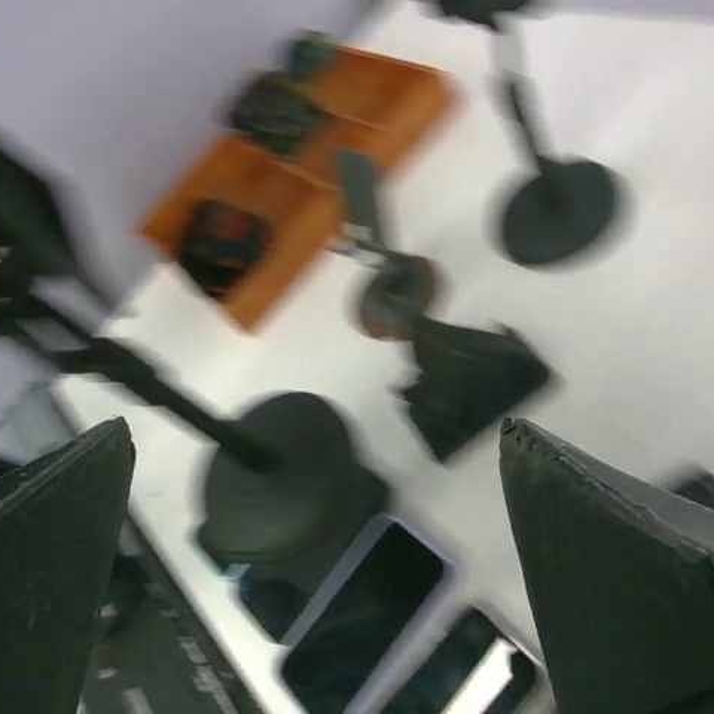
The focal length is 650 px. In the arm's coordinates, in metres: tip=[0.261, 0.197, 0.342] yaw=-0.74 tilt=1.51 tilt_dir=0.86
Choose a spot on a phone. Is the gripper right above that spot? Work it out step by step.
Phone: pixel (330, 662)
Where the gripper would land: (587, 660)
Error right in the picture ≈ -0.173 m
Error up in the picture ≈ 0.013 m
Picture right, in the arm's axes = (cos(yaw), sin(yaw)) = (cos(-0.74), sin(-0.74)) = (0.738, -0.674)
Picture up, in the arm's axes = (-sin(yaw), cos(yaw)) = (0.674, 0.738)
Move = error right × picture right + error up × picture up = -0.173 × (0.738, -0.674) + 0.013 × (0.674, 0.738) = (-0.119, 0.126) m
Target = tip + move = (0.261, 0.197) + (-0.119, 0.126) = (0.142, 0.323) m
Length of the move = √((-0.119)² + 0.126²) = 0.173 m
Lined up (within 0.02 m)? 0.173 ≥ 0.02, so no
